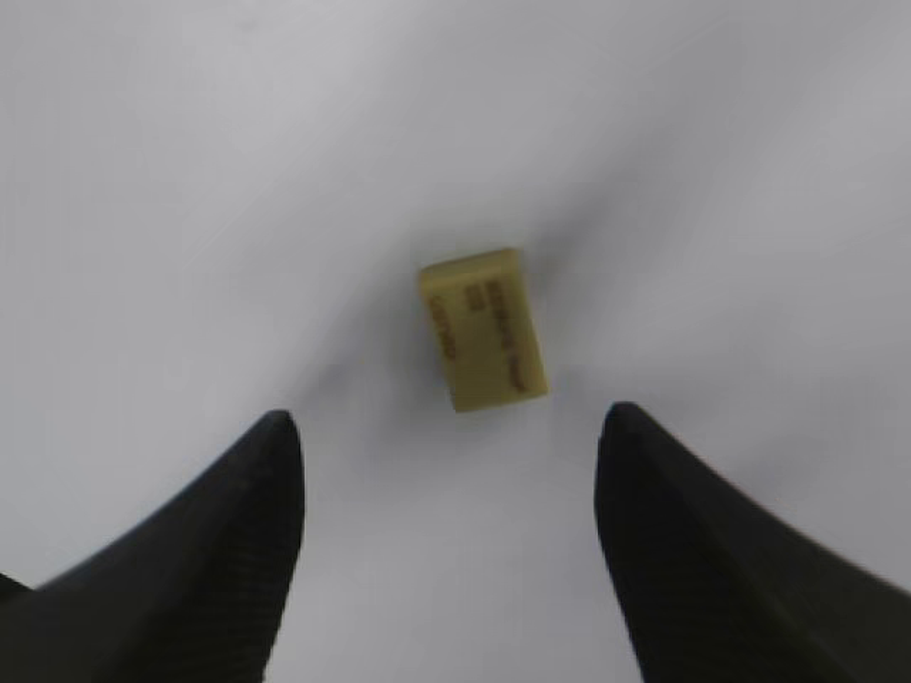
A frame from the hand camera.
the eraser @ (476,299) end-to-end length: 0.032 metres
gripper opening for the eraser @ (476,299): 0.019 metres
